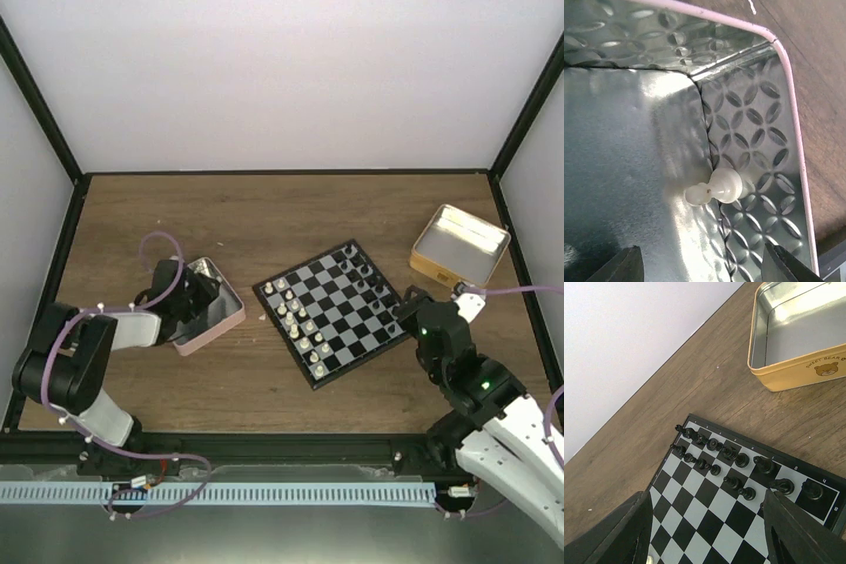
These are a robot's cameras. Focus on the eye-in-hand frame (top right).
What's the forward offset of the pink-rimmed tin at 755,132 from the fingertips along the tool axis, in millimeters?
32
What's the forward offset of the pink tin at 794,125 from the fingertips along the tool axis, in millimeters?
20
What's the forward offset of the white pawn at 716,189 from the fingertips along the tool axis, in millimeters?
27
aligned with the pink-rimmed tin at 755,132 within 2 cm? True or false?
False.
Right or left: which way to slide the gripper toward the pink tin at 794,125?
right
